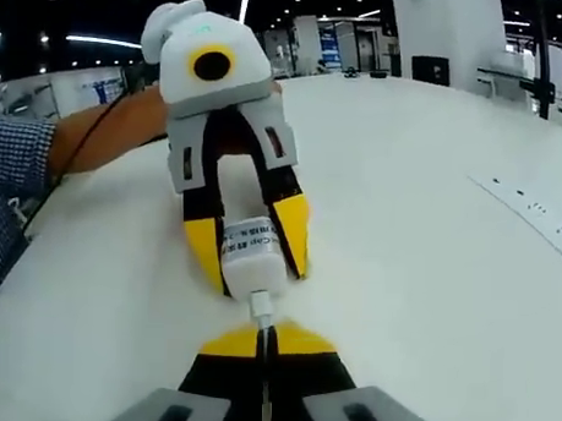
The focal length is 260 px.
Of the spot at [233, 82] and the spot at [452, 60], the camera is closer to the spot at [233, 82].
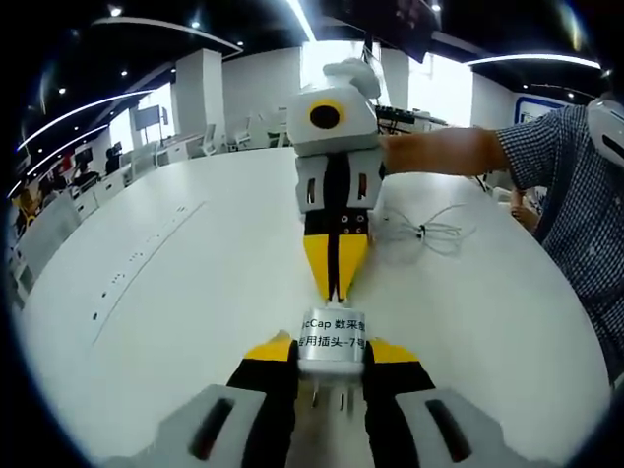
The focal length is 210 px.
Of the spot at [423, 103] and the spot at [332, 291], the camera is closer to the spot at [332, 291].
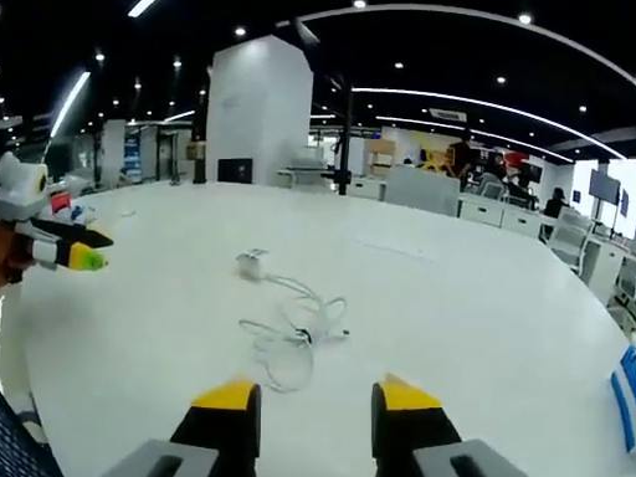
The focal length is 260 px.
Of the spot at [232, 364] and the spot at [307, 262], the camera is closer to the spot at [232, 364].
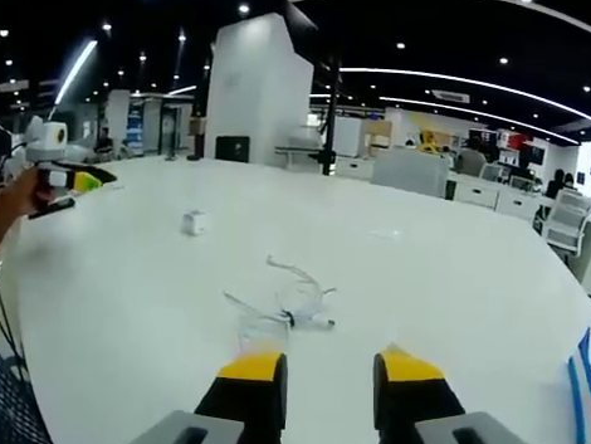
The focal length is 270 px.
Of the spot at [308, 91] and the spot at [307, 365], the camera is closer to the spot at [307, 365].
